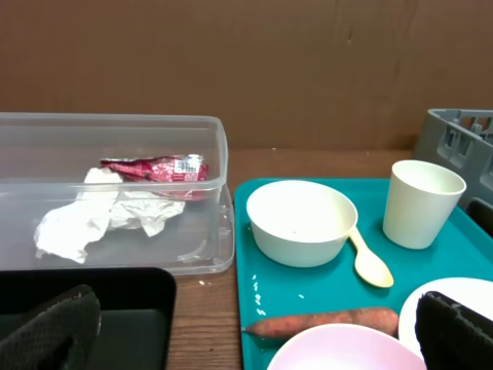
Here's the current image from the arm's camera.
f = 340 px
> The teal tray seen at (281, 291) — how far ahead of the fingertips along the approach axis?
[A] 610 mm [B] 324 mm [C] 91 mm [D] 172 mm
[D] 172 mm
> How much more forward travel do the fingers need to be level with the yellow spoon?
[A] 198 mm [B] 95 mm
[A] 198 mm
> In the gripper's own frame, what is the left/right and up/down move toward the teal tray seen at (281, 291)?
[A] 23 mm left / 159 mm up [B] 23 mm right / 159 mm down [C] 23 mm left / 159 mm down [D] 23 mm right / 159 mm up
[B] 23 mm right / 159 mm down
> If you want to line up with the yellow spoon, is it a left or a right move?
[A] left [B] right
[B] right
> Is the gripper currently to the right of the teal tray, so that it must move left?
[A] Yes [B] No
[B] No
